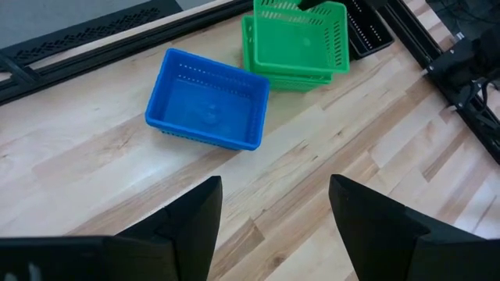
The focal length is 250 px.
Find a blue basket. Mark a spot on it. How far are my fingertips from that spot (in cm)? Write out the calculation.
Where the fingertips would meet: at (275, 187), depth ≈ 11.0 cm
Blue basket: at (207, 101), depth ≈ 41.0 cm
Forward = object depth − fingertip depth = 41.0 − 11.0 = 30.0 cm
Right of the fingertips ≈ -8.3 cm
Down from the fingertips ≈ -8.6 cm
Total distance = √(forward² + right² + down²) = √(30.0² + (-8.3)² + (-8.6)²) = 32.3 cm
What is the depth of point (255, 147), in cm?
34.5
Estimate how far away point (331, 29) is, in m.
0.454
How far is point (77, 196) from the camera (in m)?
0.331
